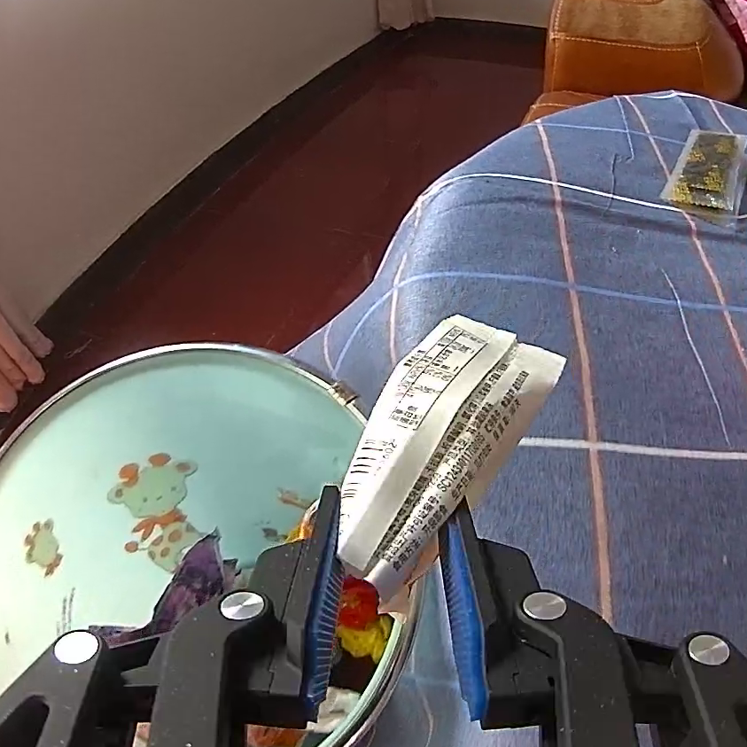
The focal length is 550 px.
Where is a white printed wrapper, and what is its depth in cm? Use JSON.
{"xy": [448, 434], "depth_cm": 11.6}
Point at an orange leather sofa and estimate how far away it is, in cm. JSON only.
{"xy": [630, 9], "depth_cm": 85.5}
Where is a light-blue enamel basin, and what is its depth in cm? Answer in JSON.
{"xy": [107, 443], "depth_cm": 27.7}
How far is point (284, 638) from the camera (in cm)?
7.5
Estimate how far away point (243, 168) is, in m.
1.577
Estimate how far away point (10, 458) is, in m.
0.228
